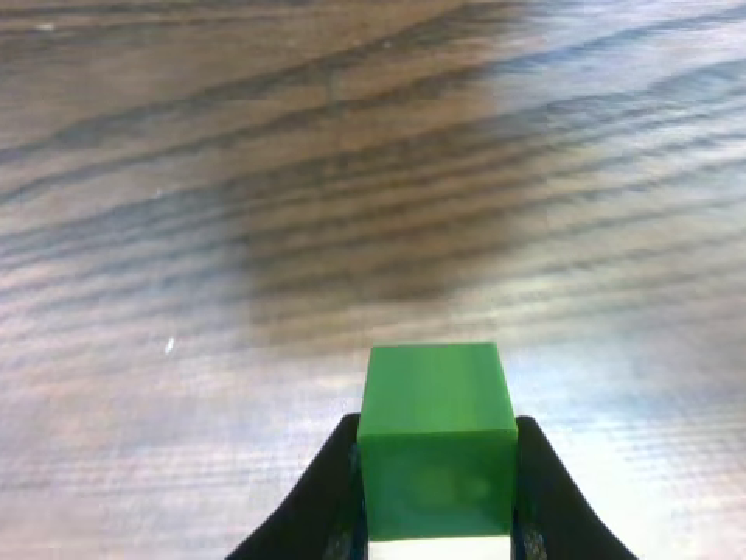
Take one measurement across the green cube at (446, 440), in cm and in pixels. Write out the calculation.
Actual size ≈ 2.6 cm
Edges: (359, 445), (516, 437)
Size in the image = √((516 - 359)² + (445 - 437)²) = 157 px
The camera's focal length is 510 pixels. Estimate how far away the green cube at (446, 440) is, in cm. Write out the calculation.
Distance = focal length × actual size / size in the image = 510 × 2.6 / 157 = 8.4 cm
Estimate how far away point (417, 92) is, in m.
0.123
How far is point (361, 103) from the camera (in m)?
0.123
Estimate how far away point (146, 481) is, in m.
0.172
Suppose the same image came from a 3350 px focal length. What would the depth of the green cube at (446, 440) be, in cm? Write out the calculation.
Distance = focal length × actual size / size in the image = 3350 × 2.6 / 157 = 55.5 cm
